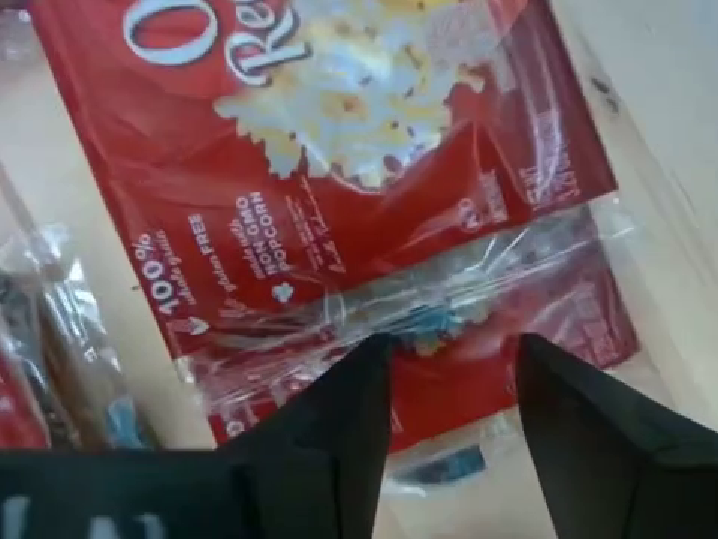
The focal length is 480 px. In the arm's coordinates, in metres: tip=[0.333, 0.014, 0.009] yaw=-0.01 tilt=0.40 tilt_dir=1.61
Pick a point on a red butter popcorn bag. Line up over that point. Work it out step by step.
Red butter popcorn bag: at (322, 136)
Going straight down, the gripper lands at: (453, 349)
Gap right in the image ≈ -0.026 m
Gap up in the image ≈ 0.044 m
Image right, in the arm's axes = (cos(yaw), sin(yaw)) = (cos(-0.01), sin(-0.01)) = (1.000, -0.010)
Image up, in the arm's axes = (-sin(yaw), cos(yaw)) = (0.010, 1.000)
Move = gap right * image right + gap up * image up = -0.026 * (1.000, -0.010) + 0.044 * (0.010, 1.000) = (-0.026, 0.044) m
Target = tip + move = (0.333, 0.014) + (-0.026, 0.044) = (0.307, 0.058) m
Distance to move = sqrt((-0.026)^2 + 0.044^2) = 0.051 m
Lined up already (within 0.02 m)? 0.051 >= 0.02, so no
